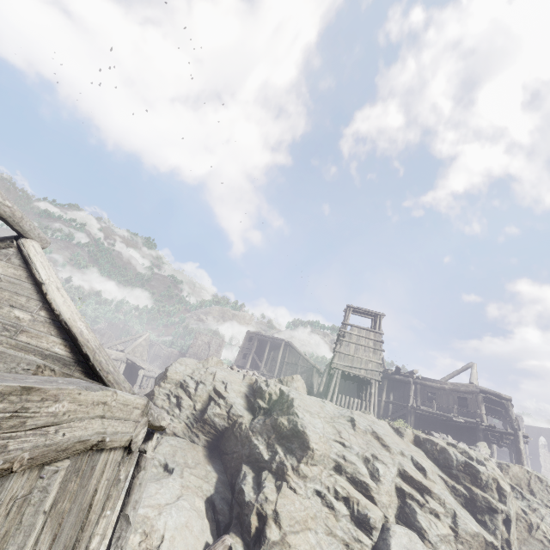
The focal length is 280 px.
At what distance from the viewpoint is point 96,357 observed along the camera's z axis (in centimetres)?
558

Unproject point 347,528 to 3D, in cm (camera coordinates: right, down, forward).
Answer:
(259, 906, 981)

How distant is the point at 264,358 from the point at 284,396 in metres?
28.7

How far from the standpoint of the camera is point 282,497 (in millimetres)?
9750

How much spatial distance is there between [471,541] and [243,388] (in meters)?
11.2

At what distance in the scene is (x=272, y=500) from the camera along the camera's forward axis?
9547 mm

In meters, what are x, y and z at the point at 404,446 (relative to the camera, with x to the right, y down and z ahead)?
(6.16, 8.17, 13.10)

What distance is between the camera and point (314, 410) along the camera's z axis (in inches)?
500

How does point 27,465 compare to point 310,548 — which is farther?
point 310,548

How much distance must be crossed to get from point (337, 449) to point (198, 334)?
4700 cm

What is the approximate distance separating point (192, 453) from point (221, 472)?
167cm

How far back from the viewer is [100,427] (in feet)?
13.1

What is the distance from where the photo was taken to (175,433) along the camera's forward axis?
533 inches

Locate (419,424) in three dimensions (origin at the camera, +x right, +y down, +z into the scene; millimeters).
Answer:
(12901, 13360, 24500)

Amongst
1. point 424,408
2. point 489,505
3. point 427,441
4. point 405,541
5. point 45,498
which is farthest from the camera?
point 424,408

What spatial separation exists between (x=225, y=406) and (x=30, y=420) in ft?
40.1

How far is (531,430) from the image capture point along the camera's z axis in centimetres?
5669

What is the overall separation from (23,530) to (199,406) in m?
12.0

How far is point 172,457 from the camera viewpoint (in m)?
12.2

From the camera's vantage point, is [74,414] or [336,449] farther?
[336,449]

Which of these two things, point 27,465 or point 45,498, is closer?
point 27,465

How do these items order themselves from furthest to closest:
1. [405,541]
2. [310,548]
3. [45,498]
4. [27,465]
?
[405,541]
[310,548]
[45,498]
[27,465]

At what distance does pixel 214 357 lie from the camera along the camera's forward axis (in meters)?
17.4
